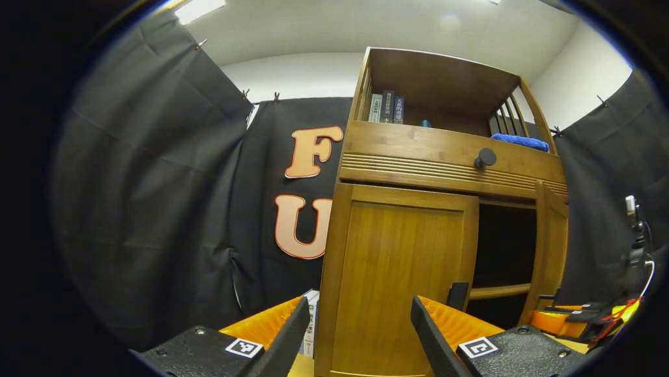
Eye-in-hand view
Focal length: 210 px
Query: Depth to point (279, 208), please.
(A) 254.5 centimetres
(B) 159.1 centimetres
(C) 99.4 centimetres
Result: (C)
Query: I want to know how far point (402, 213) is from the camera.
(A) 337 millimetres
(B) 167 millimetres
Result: (A)
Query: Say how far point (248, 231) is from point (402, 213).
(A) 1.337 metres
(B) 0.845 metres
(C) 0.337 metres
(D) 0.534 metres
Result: (B)
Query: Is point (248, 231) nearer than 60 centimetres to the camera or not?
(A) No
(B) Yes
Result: (A)
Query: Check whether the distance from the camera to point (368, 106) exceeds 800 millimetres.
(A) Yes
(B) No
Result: (B)
